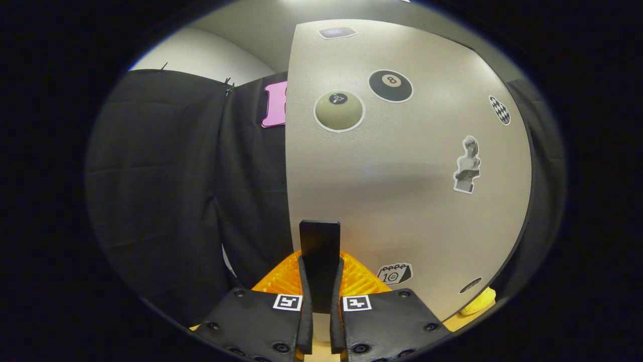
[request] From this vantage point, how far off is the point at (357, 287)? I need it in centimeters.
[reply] 7.9
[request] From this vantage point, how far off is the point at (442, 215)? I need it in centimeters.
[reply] 11.8
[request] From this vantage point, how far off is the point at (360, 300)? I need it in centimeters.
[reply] 6.0
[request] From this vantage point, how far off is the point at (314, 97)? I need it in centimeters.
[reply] 13.0
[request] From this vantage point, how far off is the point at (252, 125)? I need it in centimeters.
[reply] 37.2
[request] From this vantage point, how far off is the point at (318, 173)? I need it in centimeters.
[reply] 13.5
